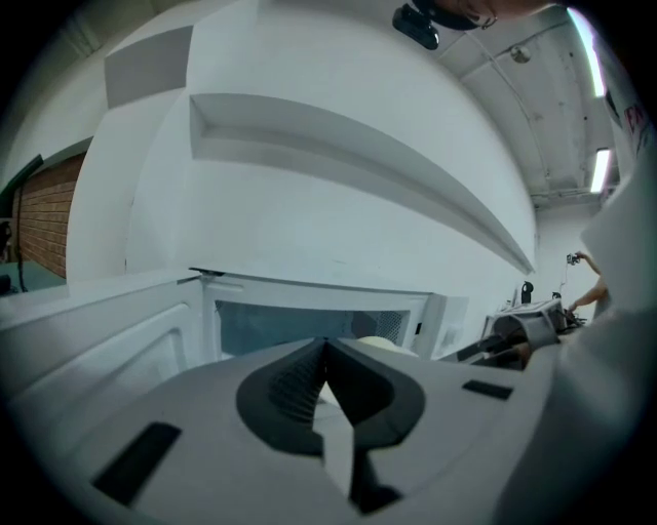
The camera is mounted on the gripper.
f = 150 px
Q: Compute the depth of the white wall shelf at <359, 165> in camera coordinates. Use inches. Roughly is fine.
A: The depth is 22 in.
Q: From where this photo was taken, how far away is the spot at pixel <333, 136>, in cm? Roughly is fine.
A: Maybe 46 cm.
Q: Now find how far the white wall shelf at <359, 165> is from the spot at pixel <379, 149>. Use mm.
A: Best guess: 99 mm.
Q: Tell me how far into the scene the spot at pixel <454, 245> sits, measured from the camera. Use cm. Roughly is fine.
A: Roughly 76 cm.
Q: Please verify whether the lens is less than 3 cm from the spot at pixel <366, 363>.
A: No.
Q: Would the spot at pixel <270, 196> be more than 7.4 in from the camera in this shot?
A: Yes.
